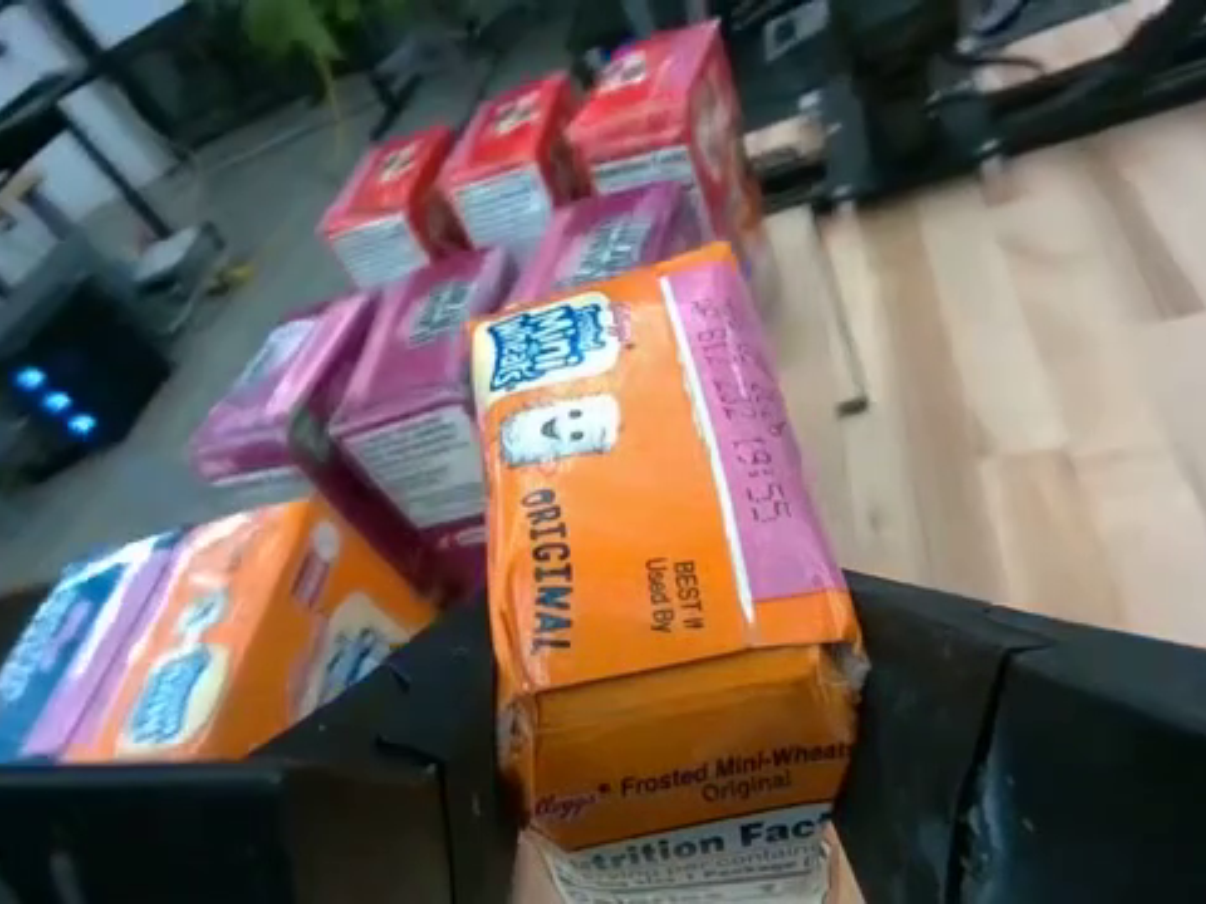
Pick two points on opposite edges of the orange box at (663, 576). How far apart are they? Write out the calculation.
Real span: about 3.5 cm
Edge pixels: (489, 589), (837, 565)
Span in pixels = sqrt((837 - 489)^2 + (589 - 565)^2) = 349 px
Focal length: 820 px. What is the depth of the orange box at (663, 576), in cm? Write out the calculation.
Distance from the camera = focal length * real span / span in pixels = 820 * 3.5 / 349 = 8.2 cm
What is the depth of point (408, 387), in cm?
21.3
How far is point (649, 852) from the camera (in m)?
0.089
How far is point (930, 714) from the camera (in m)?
0.065
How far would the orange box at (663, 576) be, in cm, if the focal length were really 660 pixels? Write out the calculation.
Distance from the camera = focal length * real span / span in pixels = 660 * 3.5 / 349 = 6.6 cm
